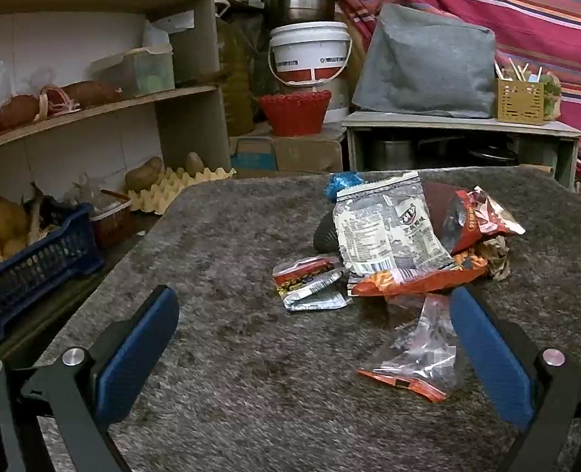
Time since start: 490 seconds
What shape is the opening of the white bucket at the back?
The bucket's opening is round.
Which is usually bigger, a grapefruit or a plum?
A grapefruit.
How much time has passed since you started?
490 seconds have passed since I started.
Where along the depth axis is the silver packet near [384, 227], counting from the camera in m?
0.31
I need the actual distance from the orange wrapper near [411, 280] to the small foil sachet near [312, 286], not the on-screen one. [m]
0.11
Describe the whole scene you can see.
I'm looking over a dark grey, textured surface with a pile of crumpled packets and wrappers on it, and two blue-padded gripper fingers show at the sides. Behind it are a bucket, a red container, a draped grey cloth and a small holder on a bench. Shelves on the left hold assorted items, including a plastic tub and an egg tray.
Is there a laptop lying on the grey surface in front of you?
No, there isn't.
